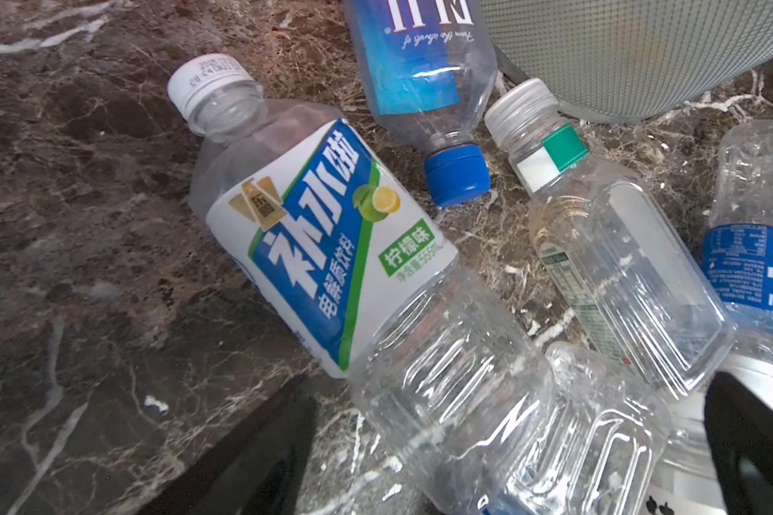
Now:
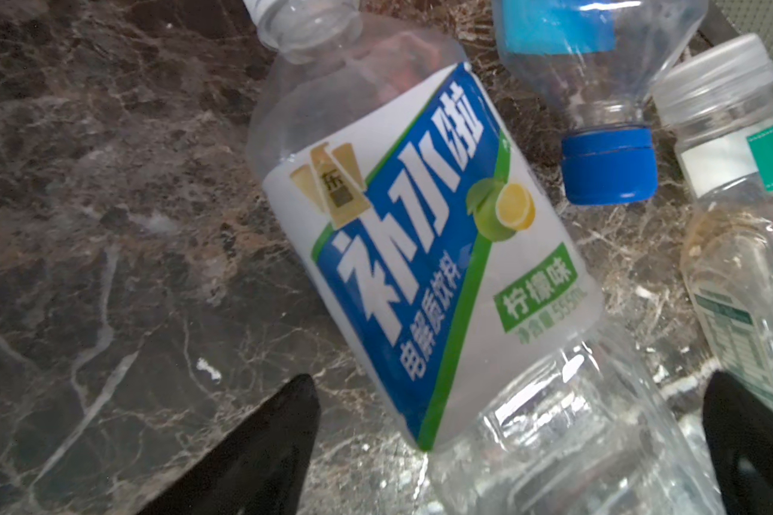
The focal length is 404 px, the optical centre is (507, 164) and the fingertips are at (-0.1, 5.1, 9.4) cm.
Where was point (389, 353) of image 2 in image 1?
[311, 304]
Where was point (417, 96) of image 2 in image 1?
[311, 141]
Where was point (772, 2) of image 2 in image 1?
[549, 57]
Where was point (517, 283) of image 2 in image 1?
[393, 245]
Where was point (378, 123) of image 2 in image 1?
[286, 161]
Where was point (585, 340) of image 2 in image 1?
[445, 276]
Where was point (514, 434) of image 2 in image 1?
[405, 343]
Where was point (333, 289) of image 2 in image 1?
[266, 274]
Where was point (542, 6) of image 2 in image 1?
[391, 78]
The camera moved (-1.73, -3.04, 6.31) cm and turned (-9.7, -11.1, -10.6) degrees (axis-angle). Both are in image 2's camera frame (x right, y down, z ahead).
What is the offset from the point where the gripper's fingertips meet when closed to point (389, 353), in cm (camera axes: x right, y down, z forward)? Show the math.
Same point in image 1: (311, 304)
Lens distortion: small
Corrected for the turn = (311, 304) rotated by (9.7, 11.1, 10.6) degrees = (391, 197)
Parallax in y = 197 - 353 = -156 px
Pixels from centre = 197 - 164 = 33 px
Depth = (focal length * move down - pixels from centre * move ahead) / parallax = (404 * (-3.04) - 33 * 6.31) / (-156) = (-1228.16 - 208.23) / (-156) = -1436.39 / (-156) = 9.2 cm
Right of the camera ~ -2.7 cm
Down from the camera ~ 4.0 cm
Offset = (right, down, depth) - fingertips = (-2.7, 4.0, 9.2) - (-0.1, 5.1, 9.4) = (-2.6, -1.1, -0.2) cm
Between the fingers? maybe
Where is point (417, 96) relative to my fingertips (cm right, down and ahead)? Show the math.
Same point in image 1: (311, 141)
Lens distortion: small
Corrected for the turn = (311, 141) rotated by (9.7, 11.1, 10.6) degrees = (409, 48)
Parallax in y = 48 - 96 = -48 px
Pixels from centre = 48 - 164 = -116 px
Depth = (focal length * move down - pixels from centre * move ahead) / parallax = (404 * (-3.04) - (-116) * 6.31) / (-48) = (-1228.16 - (-731.96)) / (-48) = -496.2 / (-48) = 10.3 cm
Right of the camera = (x - centre x) * depth / focal length = (417 - 507) * 10.3 / 404 = -2.3 cm
Down from the camera = (y - centre y) * depth / focal length = (96 - 164) * 10.3 / 404 = -1.7 cm
Offset = (right, down, depth) - fingertips = (-2.3, -1.7, 10.3) - (-0.1, 5.1, 9.4) = (-2.2, -6.8, 0.9) cm
Between the fingers? no
